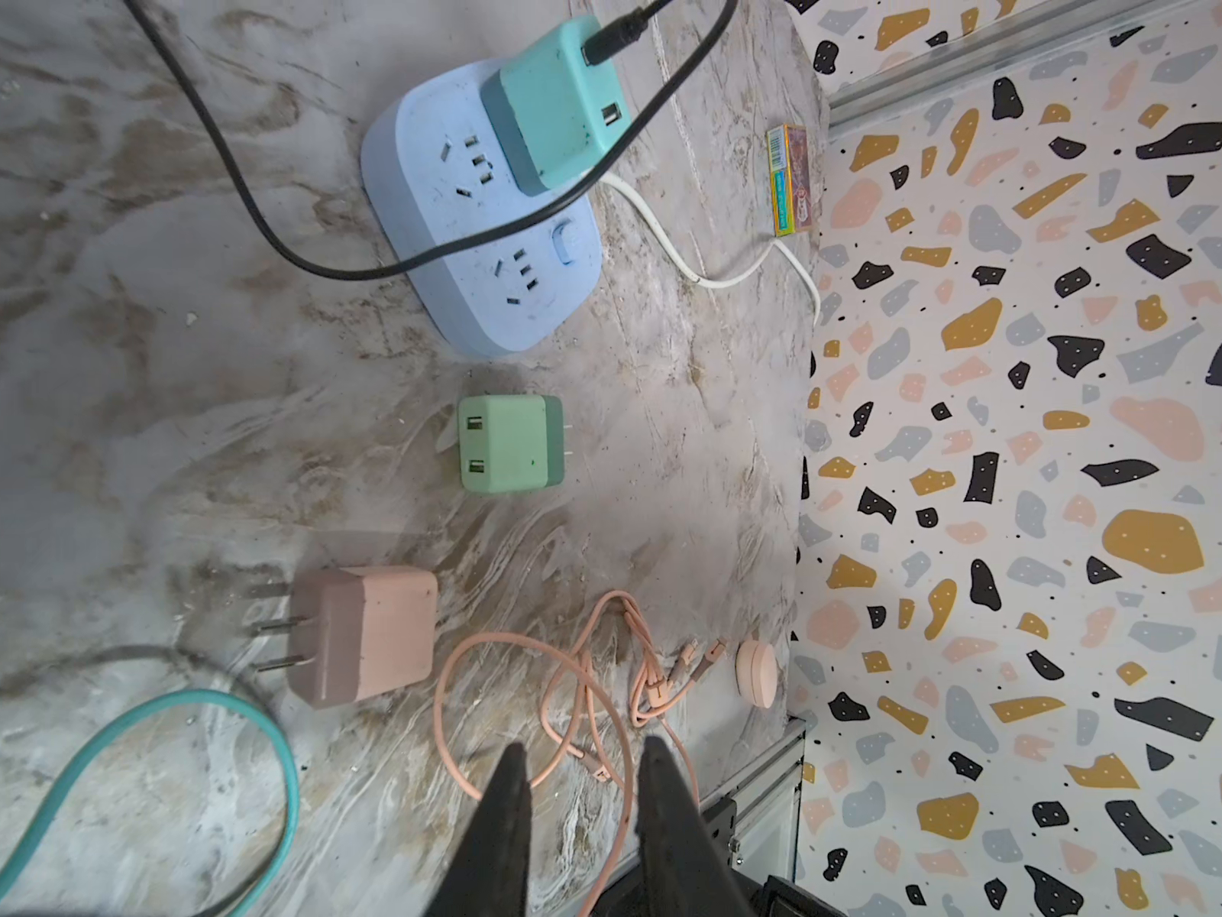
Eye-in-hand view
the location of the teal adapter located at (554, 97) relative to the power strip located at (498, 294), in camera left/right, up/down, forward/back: 24 mm right, 57 mm up and 28 mm back
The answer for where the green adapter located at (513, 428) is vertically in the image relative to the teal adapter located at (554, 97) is down.
